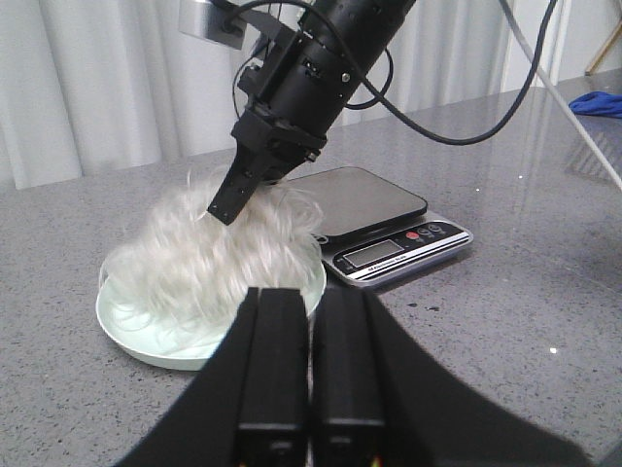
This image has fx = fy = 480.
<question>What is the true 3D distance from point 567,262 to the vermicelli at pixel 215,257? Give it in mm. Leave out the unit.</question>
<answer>323</answer>
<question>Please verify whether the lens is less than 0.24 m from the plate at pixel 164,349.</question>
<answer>no</answer>
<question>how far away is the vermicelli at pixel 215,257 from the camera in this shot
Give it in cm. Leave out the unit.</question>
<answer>36.1</answer>
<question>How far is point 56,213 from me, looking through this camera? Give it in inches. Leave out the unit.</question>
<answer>22.5</answer>
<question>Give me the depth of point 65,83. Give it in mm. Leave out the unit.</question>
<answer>647</answer>
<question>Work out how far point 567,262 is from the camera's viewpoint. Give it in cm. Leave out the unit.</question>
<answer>44.8</answer>
